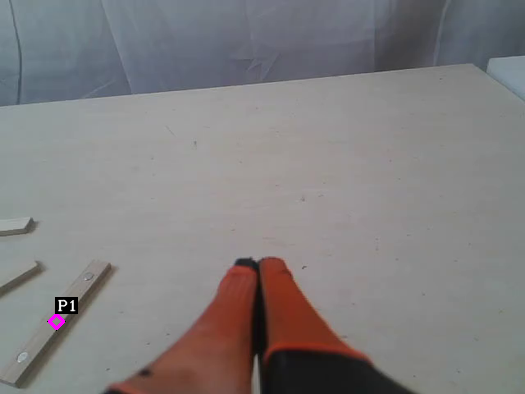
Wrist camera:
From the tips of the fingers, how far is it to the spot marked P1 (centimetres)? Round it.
The spot marked P1 is 27cm away.
